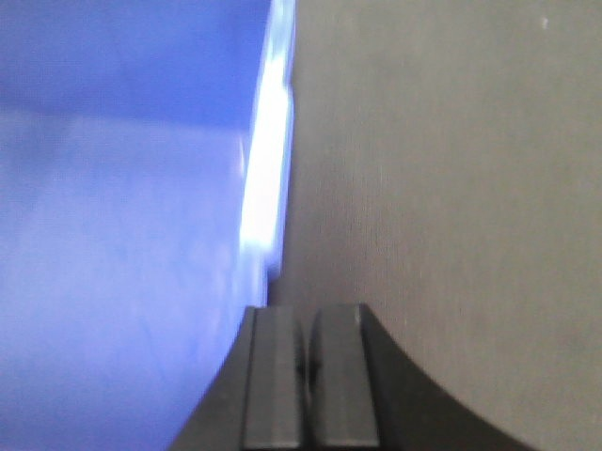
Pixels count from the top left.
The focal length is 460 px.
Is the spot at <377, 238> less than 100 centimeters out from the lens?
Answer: Yes
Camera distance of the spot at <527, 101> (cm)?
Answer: Maybe 54.8 centimeters.
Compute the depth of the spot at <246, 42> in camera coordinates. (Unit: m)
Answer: The spot at <246, 42> sits about 0.397 meters away.
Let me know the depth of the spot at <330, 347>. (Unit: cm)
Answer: 9.7 centimeters, roughly.
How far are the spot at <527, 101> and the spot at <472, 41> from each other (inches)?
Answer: Roughly 4.3 inches in a straight line.
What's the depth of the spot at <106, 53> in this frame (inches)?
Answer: Depth: 16.8 inches.
